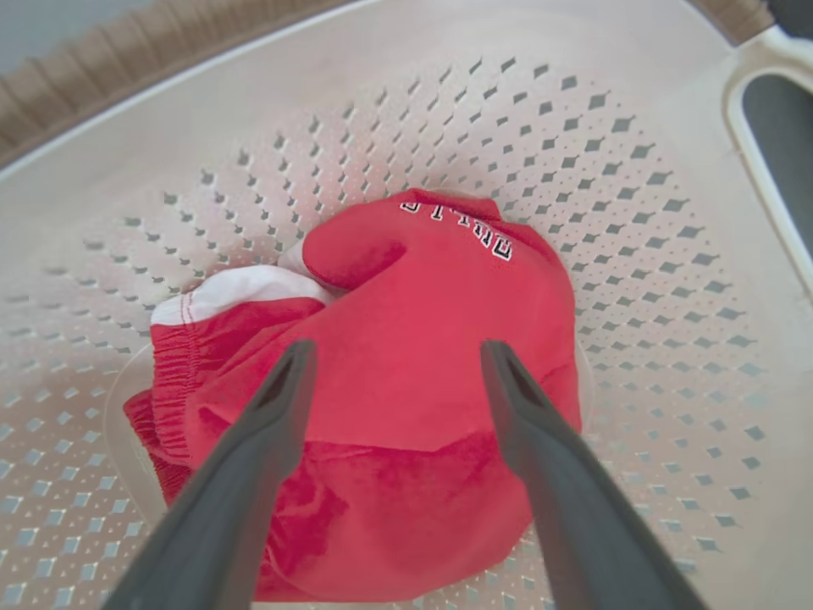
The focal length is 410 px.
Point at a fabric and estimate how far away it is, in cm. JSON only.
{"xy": [417, 278], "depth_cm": 15.3}
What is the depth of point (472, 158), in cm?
18.0
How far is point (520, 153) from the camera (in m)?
0.169
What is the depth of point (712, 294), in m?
0.149
